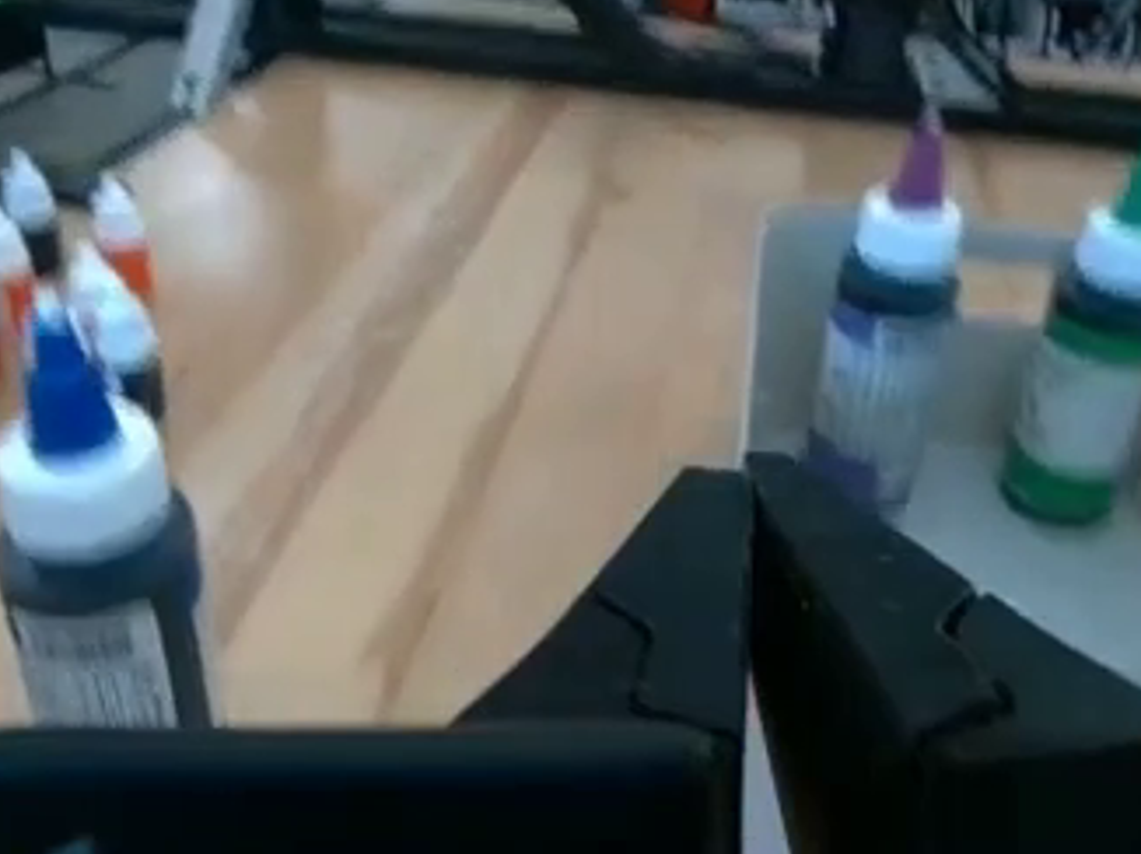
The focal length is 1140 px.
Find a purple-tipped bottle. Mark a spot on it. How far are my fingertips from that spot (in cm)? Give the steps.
Where the fingertips would meet: pixel (742, 492), depth ≈ 10.9 cm
Purple-tipped bottle: pixel (894, 309), depth ≈ 31.1 cm
Forward = object depth - fingertip depth = 31.1 - 10.9 = 20.2 cm
Right of the fingertips ≈ 6.1 cm
Down from the fingertips ≈ -1.6 cm
Straight-line distance = √(forward² + right² + down²) = √(20.2² + 6.1² + (-1.6)²) = 21.2 cm
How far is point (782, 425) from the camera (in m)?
0.379
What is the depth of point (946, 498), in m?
0.357
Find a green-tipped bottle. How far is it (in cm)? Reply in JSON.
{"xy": [1104, 334], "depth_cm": 31.5}
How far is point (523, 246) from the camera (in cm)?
50.0
